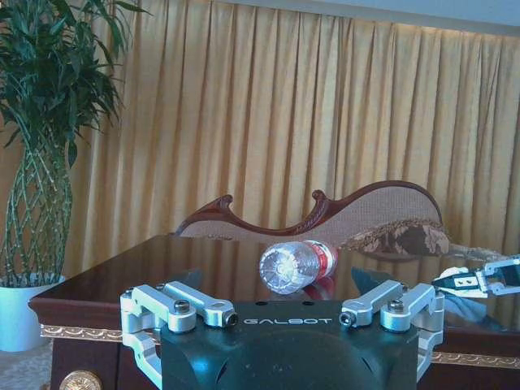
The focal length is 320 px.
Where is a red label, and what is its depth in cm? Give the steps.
Position in the image: (323, 260)
Opposite edges: (317, 241), (327, 274)
Apparent size = sqrt((327 - 317)^2 + (274 - 241)^2) = 34 px
Physical size: about 5.3 cm
Distance = focal length * physical size / apparent size = 320 * 5.3 / 34 = 49.9 cm
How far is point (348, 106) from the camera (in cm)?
255.5
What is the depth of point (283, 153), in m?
2.508
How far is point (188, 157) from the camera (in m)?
2.486
